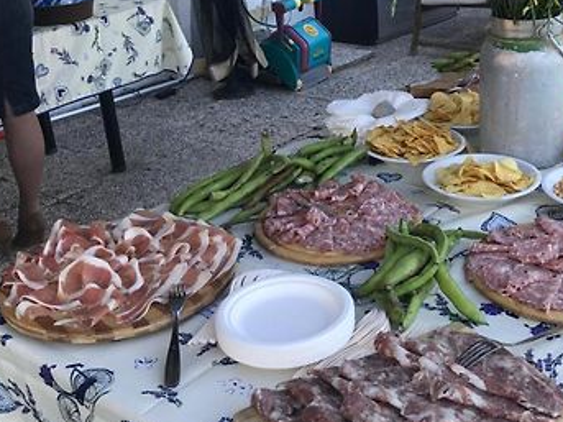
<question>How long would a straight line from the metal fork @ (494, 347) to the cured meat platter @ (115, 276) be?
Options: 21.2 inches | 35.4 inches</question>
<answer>21.2 inches</answer>
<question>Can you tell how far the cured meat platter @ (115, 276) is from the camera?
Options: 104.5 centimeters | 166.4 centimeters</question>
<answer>166.4 centimeters</answer>
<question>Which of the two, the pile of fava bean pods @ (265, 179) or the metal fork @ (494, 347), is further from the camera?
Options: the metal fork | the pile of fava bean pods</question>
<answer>the pile of fava bean pods</answer>
